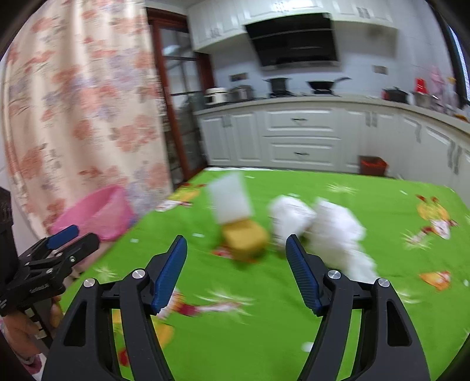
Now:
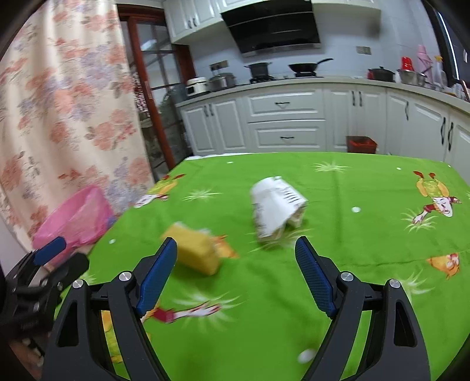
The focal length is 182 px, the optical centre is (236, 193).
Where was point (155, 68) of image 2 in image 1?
[175, 74]
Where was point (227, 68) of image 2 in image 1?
[247, 80]
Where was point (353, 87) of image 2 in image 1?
[368, 107]
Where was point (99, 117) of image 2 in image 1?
[123, 120]
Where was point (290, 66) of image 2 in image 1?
[308, 83]
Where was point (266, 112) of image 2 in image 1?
[283, 127]
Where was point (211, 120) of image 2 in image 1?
[228, 131]
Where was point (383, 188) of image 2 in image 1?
[386, 210]
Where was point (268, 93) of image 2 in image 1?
[285, 108]
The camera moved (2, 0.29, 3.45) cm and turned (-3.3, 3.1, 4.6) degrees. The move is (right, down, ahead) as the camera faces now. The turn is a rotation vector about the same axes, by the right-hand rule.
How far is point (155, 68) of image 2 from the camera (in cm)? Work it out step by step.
Match in image 1: (175, 74)
Lens distortion: too large to triangulate
Depth by eye ≈ 161.7 cm
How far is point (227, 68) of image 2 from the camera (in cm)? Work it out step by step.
Match in image 1: (247, 80)
Lens distortion: too large to triangulate
Depth by eye ≈ 184.1 cm
